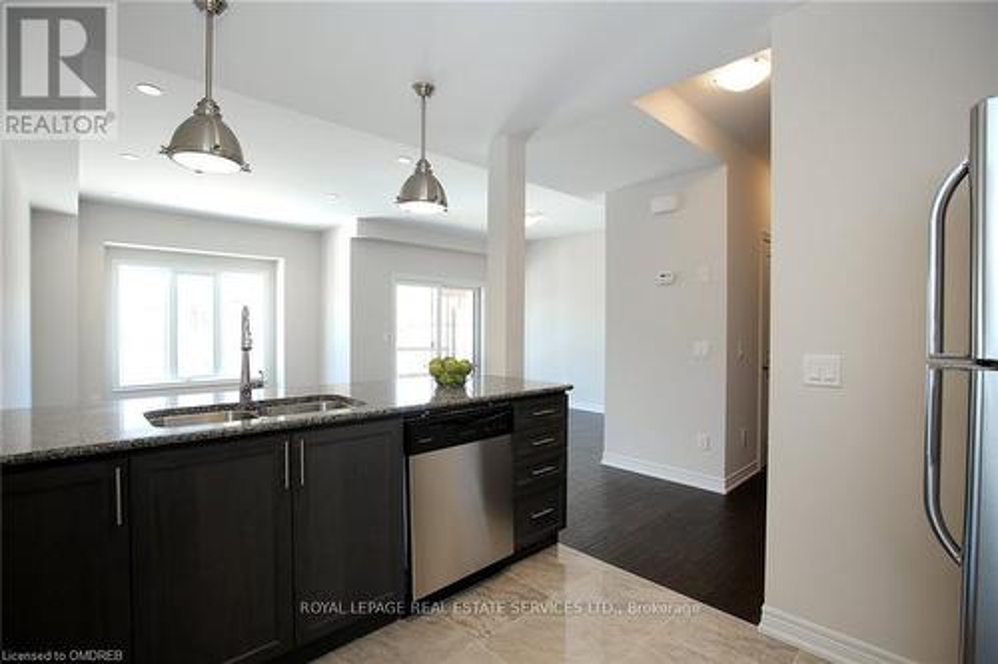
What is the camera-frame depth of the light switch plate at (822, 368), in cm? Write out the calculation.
Edges: (803, 370), (841, 370)
Actual size across the view ≈ 14.8 cm
Apparent size = 841 - 803 = 38 px
Focal length ≈ 480 px
Distance from the camera = focal length * actual size / apparent size = 480 * 14.8 / 38 = 186.9 cm
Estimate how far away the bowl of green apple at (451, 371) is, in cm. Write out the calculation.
Edges: (428, 371), (473, 371)
Actual size across the view ≈ 25.2 cm
Apparent size = 473 - 428 = 45 px
Distance from the camera = focal length * actual size / apparent size = 480 * 25.2 / 45 = 268.8 cm
